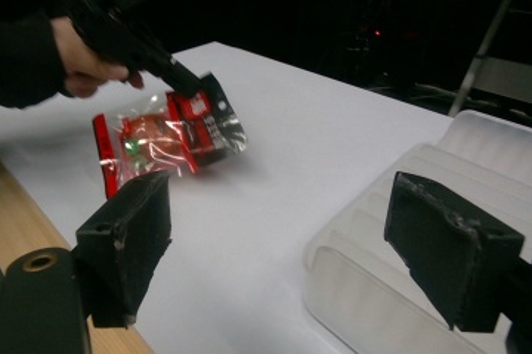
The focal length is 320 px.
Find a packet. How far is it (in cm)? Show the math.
Location: (173, 132)
Edge pixels: (101, 160), (234, 111)
Apparent span = √((234 − 101)² + (160 − 111)²) = 142 px
Physical span ≈ 15.0 cm
Distance from the camera = focal length × physical span ÷ apparent span = 320 × 15.0 ÷ 142 = 33.8 cm
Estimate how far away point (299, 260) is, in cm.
27.6
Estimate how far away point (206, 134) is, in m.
0.35
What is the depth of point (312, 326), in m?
0.23
